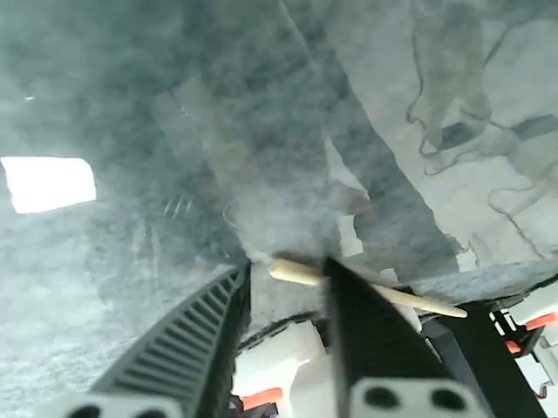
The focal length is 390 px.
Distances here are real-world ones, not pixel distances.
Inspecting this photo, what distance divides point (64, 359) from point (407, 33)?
6.27 inches

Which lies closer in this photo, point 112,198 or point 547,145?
point 112,198

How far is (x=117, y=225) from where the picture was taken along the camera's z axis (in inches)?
3.38

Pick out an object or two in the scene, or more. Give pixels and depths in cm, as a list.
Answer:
- grey felt mat (105,287): 11.0 cm

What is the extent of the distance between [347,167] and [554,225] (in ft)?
0.454

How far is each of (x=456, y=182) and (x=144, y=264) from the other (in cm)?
8.9

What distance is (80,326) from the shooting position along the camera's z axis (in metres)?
0.128

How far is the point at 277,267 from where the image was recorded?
5.02 inches

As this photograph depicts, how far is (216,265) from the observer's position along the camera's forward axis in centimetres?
11.6

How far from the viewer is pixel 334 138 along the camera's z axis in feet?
0.263

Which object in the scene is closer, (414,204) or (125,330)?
(414,204)

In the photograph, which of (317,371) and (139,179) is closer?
(139,179)

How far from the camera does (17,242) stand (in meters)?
0.080

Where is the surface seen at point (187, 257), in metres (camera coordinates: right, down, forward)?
(-0.024, 0.013, 0.108)

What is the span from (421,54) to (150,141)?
0.048 metres

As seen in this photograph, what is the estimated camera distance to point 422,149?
0.092 metres

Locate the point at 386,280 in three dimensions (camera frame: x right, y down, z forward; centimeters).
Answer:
(5.0, 3.3, 18.1)

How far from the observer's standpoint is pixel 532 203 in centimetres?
14.4
